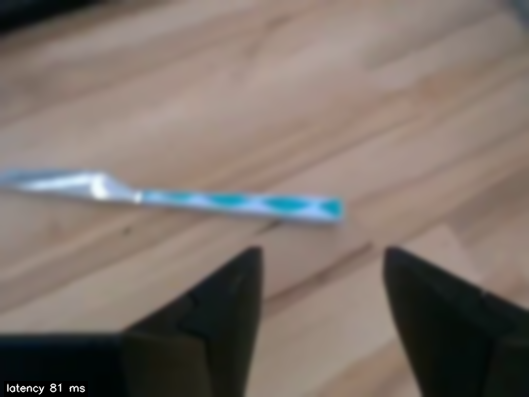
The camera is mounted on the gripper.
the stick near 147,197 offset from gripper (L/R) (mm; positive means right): -97
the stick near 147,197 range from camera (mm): 213
